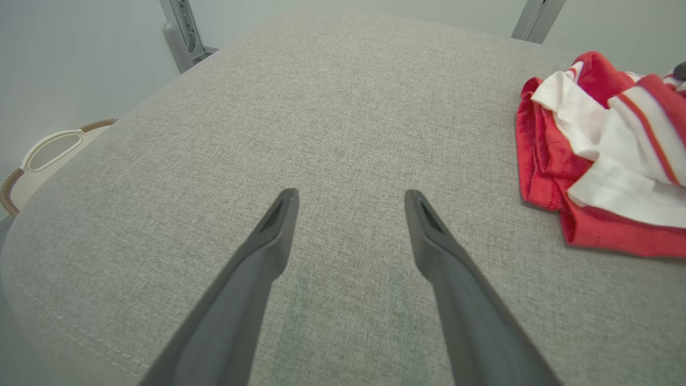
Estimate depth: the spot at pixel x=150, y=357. approximately 12.8 centimetres
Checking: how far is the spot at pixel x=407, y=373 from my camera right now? approximately 12.2 centimetres
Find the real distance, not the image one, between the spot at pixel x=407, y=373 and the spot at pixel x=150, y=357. approximately 12.3 centimetres
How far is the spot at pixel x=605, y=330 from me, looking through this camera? approximately 12.6 centimetres
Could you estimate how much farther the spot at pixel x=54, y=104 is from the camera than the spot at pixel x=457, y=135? approximately 26.2 centimetres
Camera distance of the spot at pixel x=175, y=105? approximately 22.7 centimetres
